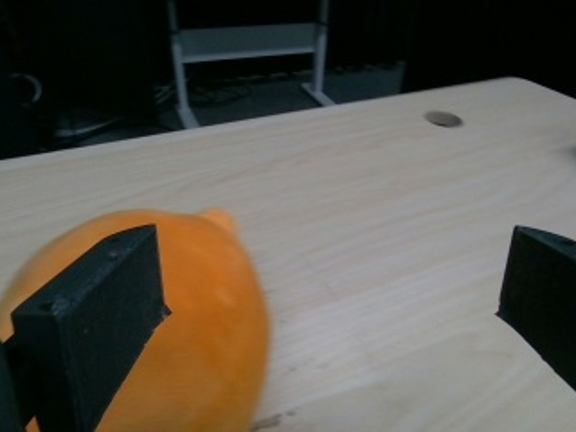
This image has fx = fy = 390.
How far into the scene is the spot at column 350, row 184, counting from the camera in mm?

381 mm

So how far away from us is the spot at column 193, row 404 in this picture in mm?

132 mm

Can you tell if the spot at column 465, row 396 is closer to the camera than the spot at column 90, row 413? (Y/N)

N

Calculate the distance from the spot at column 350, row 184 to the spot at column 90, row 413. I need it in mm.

335 mm

